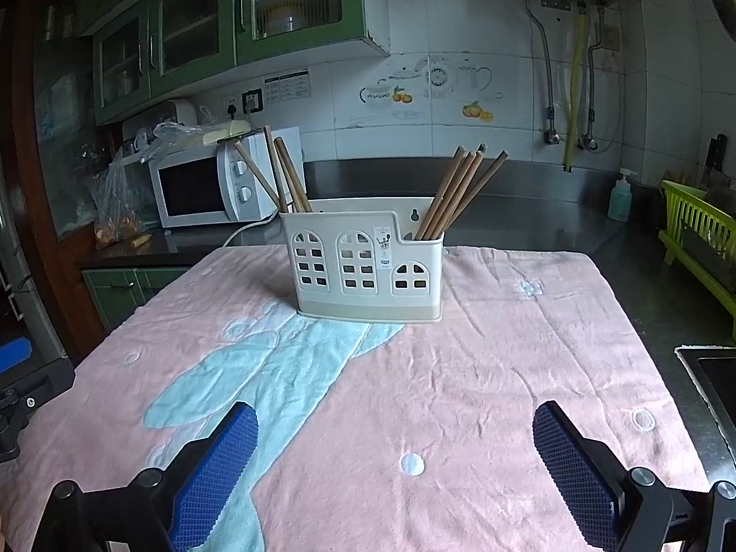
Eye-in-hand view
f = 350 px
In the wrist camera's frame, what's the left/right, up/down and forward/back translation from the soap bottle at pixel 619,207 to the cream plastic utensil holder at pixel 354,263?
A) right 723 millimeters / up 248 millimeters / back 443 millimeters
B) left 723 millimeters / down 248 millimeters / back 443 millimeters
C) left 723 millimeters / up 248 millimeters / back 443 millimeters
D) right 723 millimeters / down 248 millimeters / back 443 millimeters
B)
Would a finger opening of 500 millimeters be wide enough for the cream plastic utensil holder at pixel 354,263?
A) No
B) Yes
B)
